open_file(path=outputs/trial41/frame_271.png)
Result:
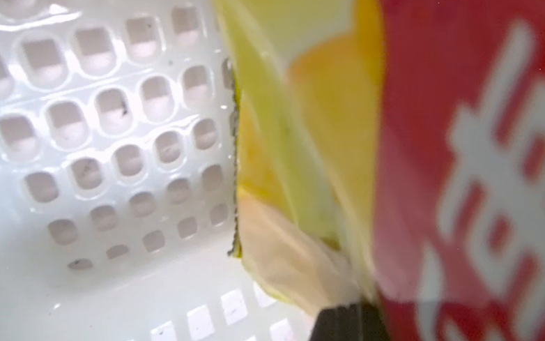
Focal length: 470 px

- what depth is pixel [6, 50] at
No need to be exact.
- The depth is 4 in.
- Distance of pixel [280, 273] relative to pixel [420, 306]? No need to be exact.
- Estimated: 2 in.
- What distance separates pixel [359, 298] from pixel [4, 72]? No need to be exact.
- 4 in or so.
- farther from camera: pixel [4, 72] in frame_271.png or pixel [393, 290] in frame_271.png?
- It would be pixel [4, 72] in frame_271.png.
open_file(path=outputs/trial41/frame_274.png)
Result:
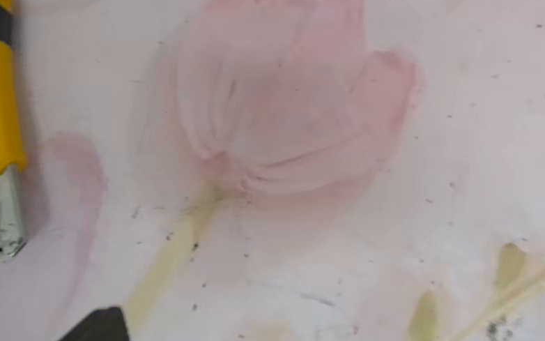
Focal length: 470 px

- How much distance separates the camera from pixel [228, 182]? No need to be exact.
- About 8 in.
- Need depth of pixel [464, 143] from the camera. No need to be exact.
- 8 in from the camera.
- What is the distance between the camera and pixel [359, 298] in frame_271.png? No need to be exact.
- 4 in.
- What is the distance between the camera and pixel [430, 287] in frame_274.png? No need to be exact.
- I'd say 8 in.
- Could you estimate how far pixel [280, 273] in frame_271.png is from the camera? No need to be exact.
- Roughly 5 in.
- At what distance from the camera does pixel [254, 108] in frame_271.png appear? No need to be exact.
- Looks like 4 in.
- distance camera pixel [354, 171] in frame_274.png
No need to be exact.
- It's 8 in away.
